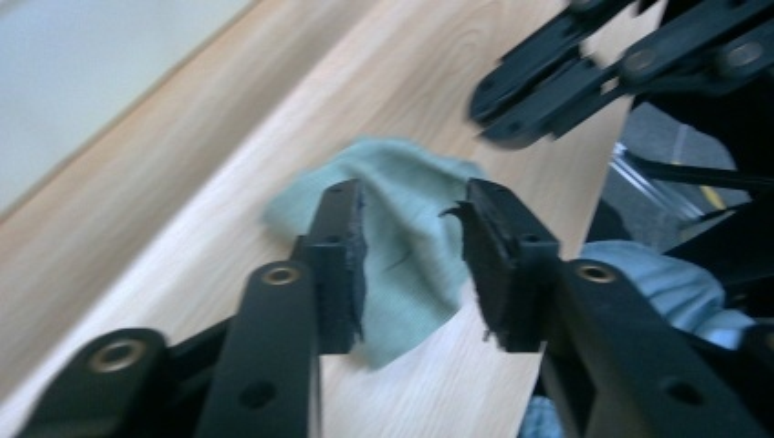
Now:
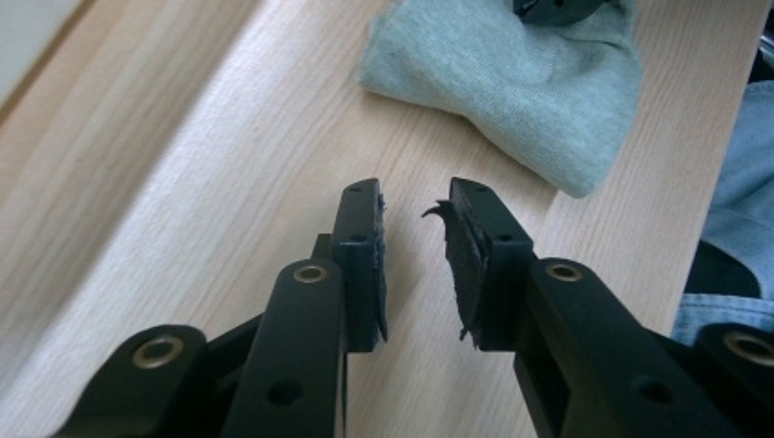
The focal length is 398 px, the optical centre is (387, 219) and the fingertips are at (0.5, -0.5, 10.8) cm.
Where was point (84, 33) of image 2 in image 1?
[77, 169]
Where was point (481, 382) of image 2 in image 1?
out of view
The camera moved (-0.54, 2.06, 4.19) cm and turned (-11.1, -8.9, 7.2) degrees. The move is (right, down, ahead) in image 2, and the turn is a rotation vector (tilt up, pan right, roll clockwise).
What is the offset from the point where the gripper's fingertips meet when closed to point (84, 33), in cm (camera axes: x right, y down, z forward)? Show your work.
In image 1: (77, 169)
Lens distortion: small
Corrected for the turn = (77, 169) rotated by (11.1, 8.9, -7.2) degrees = (150, 131)
Disparity in y = 131 - 33 = 98 px
Pixels from centre = 131 - 219 = -88 px
Depth = (focal length · move down - pixels from centre · move ahead) / disparity = (398 · 2.06 - (-88) · 4.19) / 98 = (819.88 - (-368.72)) / 98 = 1188.6 / 98 = 12.1 cm
Right of the camera = (x - centre x) · depth / focal length = (84 - 387) · 12.1 / 398 = -9.2 cm
Down from the camera = (y - centre y) · depth / focal length = (33 - 219) · 12.1 / 398 = -5.7 cm
From the fingertips = (right, down, depth) - fingertips = (-9.2, -5.7, 12.1) - (0.5, -0.5, 10.8) = (-9.7, -5.2, 1.3) cm
Between the fingers? no
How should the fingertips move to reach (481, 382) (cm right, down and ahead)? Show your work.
In image 1: out of view, so can't triangulate
Depth by eye ≈ 12.3 cm
Right of the camera = (x - centre x) · depth / focal length = (481 - 387) · 12.3 / 398 = 2.9 cm
Down from the camera = (y - centre y) · depth / focal length = (382 - 219) · 12.3 / 398 = 5.0 cm
From the fingertips = (right, down, depth) - fingertips = (2.9, 5.0, 12.3) - (0.5, -0.5, 10.8) = (2.4, 5.5, 1.5) cm
Between the fingers? no
